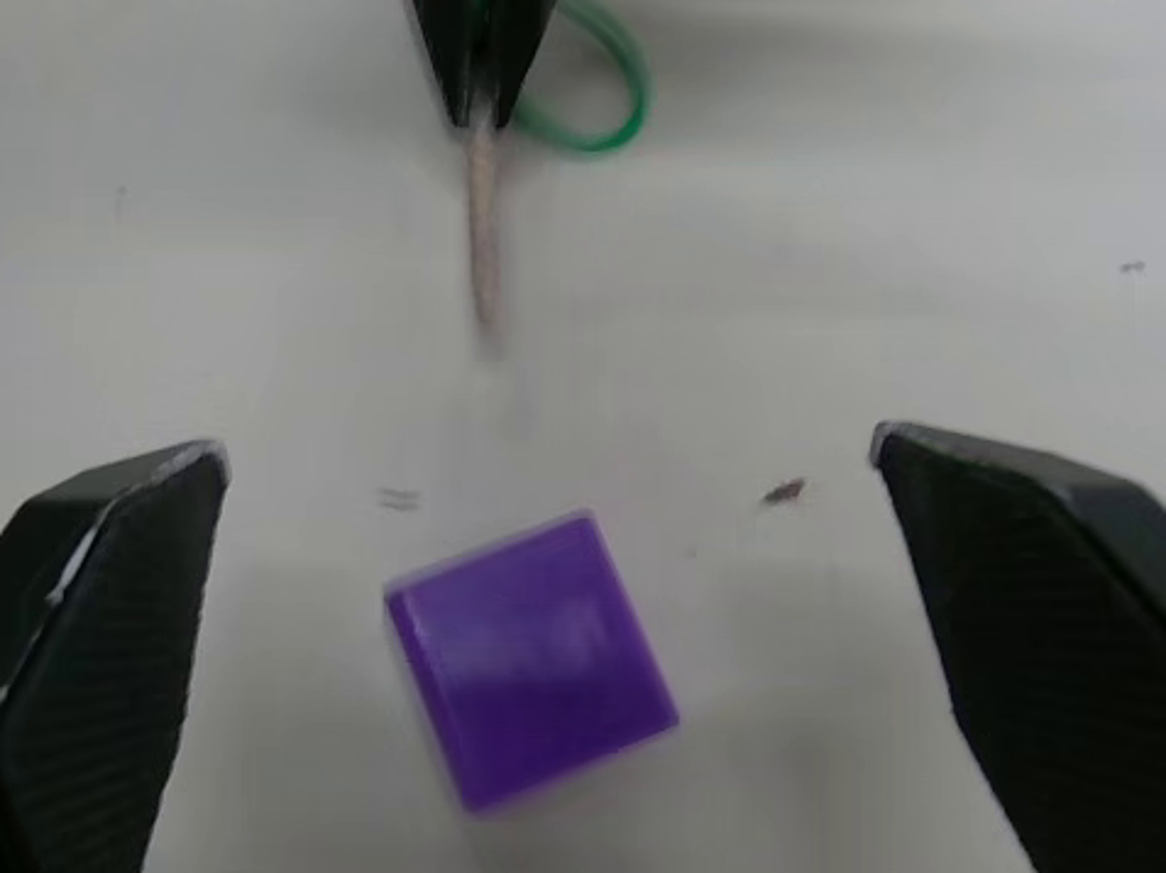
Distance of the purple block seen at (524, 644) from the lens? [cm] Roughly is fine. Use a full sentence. From the lens, the purple block seen at (524, 644) is about 11 cm away.
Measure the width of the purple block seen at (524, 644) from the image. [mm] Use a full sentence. In reality, the purple block seen at (524, 644) is 26 mm wide.
